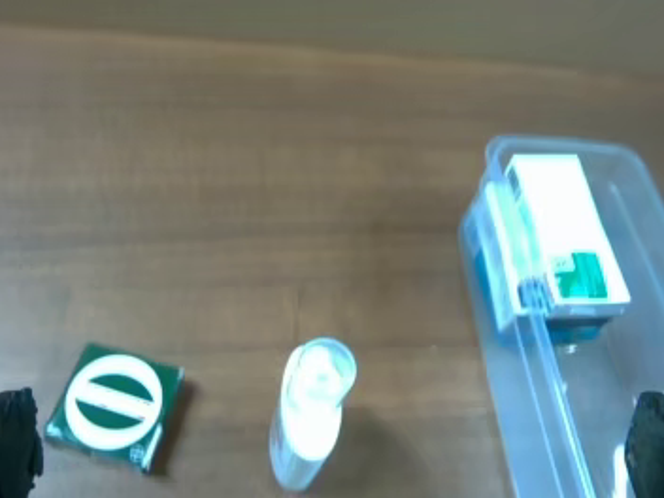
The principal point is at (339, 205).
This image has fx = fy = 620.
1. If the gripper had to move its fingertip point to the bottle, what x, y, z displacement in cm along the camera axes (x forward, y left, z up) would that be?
(19.7, 0.7, -4.3)
